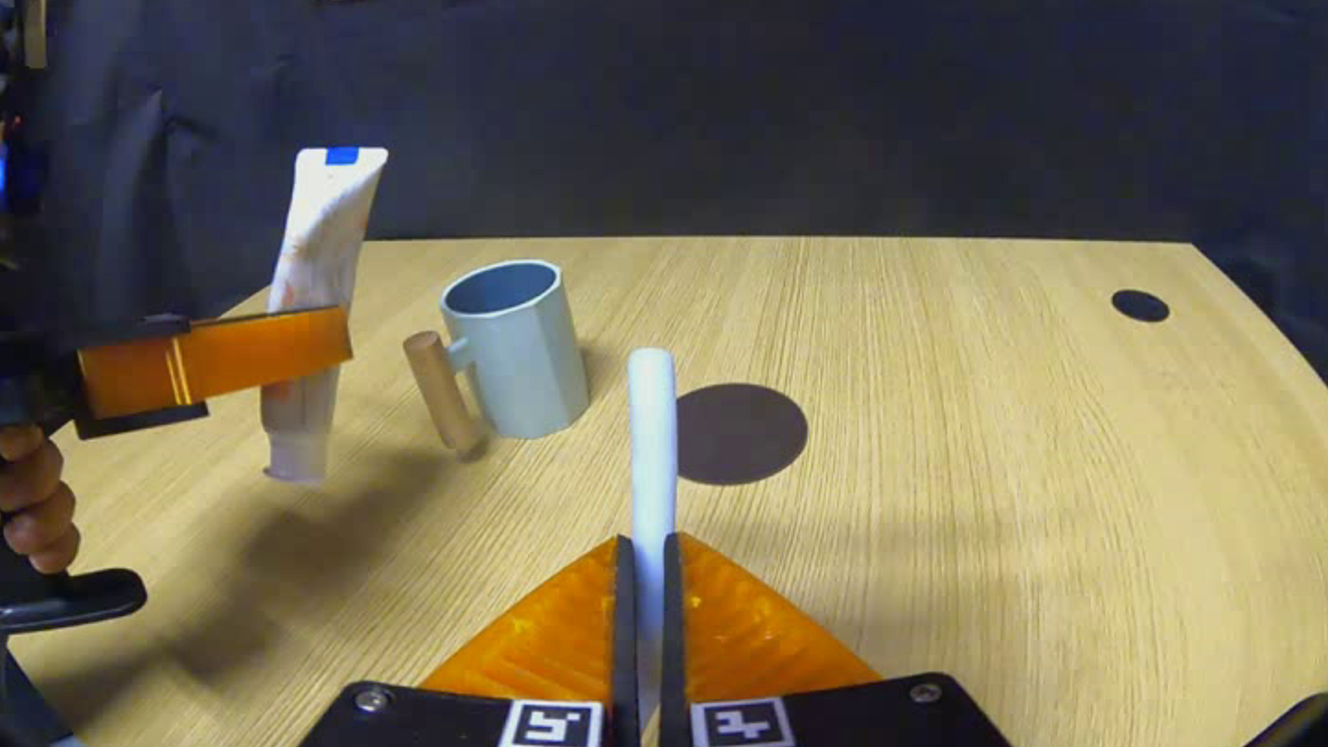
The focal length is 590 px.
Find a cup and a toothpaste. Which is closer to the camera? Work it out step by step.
Cup: at (497, 315), depth ~ 34.5 cm
Toothpaste: at (333, 192), depth ~ 23.4 cm
Depths: 23.4 < 34.5
Closer to the camera: toothpaste
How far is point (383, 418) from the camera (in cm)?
42.1
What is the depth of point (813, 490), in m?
0.30
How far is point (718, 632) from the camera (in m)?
0.09
